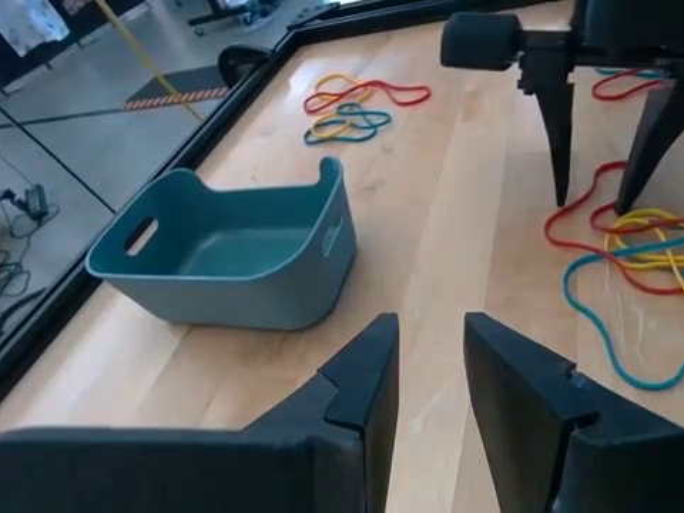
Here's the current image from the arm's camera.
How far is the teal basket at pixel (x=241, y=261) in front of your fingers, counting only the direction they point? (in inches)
About 8.4 in
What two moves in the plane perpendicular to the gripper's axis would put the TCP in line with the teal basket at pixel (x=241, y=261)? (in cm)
Left 11.7 cm, down 5.7 cm
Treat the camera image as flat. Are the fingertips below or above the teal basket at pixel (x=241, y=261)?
Below
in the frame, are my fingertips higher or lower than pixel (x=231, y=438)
Higher
